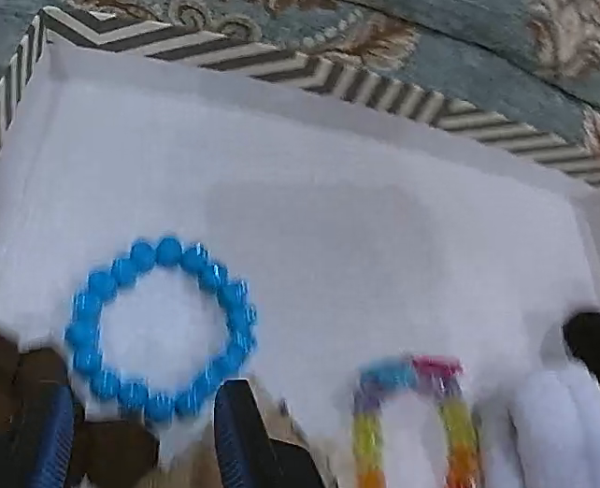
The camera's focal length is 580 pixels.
the surface at x=198, y=303 depth:
192 mm
the surface at x=223, y=61 depth:
227 mm
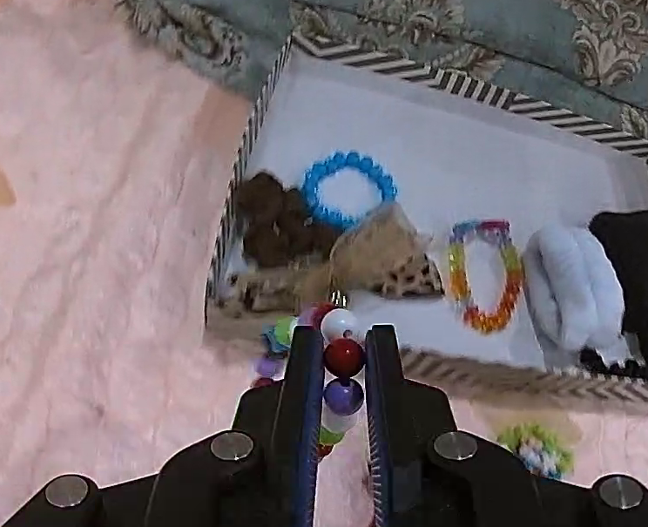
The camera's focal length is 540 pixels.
the surface at x=602, y=314 depth:
288 mm
the surface at x=43, y=336 depth:
252 mm
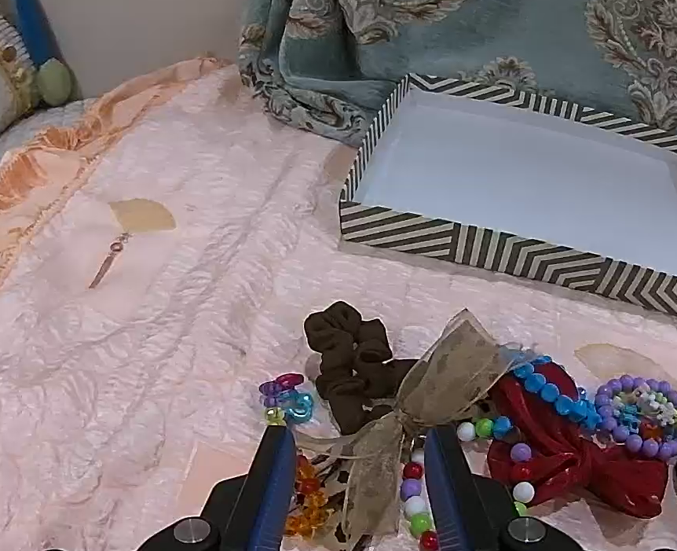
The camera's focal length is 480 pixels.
the surface at x=118, y=458 depth:
210 mm
the surface at x=376, y=487 depth:
193 mm
